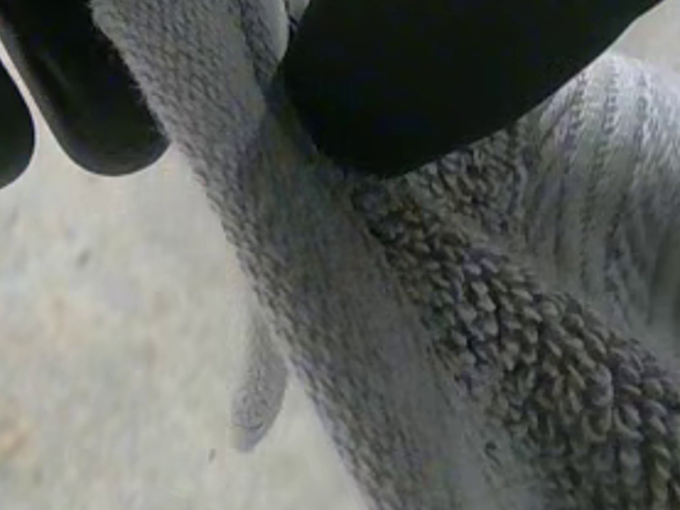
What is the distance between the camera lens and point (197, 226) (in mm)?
720

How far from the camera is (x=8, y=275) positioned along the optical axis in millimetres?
683

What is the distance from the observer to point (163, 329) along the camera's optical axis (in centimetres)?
70.0

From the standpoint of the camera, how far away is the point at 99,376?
0.68 m

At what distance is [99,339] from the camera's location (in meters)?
0.69

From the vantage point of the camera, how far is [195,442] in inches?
27.17

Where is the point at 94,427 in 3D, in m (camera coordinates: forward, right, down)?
(0.677, -0.174, 0.122)

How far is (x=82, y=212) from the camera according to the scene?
703mm

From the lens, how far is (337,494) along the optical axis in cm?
70.6

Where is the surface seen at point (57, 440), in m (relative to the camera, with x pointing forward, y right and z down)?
(0.670, -0.199, 0.130)

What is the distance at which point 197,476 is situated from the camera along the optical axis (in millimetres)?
686
